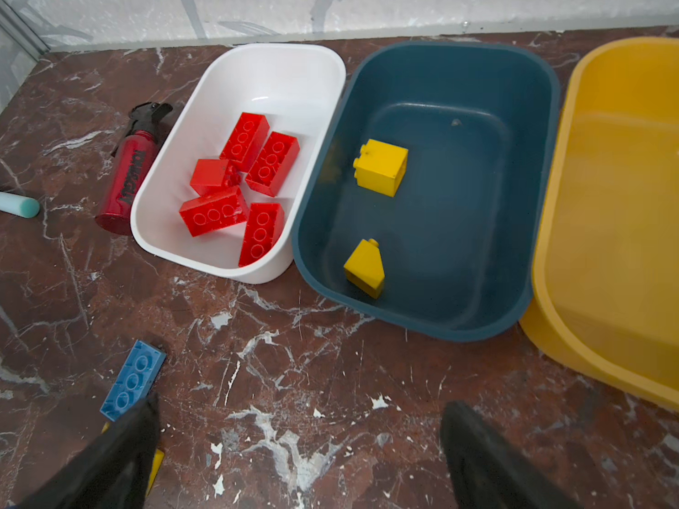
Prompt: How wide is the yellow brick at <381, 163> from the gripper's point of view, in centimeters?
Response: about 4.6 centimeters

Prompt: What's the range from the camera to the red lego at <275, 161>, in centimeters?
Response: about 33.5 centimeters

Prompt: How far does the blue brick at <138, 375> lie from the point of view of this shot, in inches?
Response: about 11.3 inches

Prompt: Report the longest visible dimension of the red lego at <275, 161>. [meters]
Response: about 0.070 meters

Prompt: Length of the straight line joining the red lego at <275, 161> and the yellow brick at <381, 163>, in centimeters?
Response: about 11.4 centimeters

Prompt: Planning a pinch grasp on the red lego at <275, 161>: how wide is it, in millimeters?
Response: about 39 millimeters

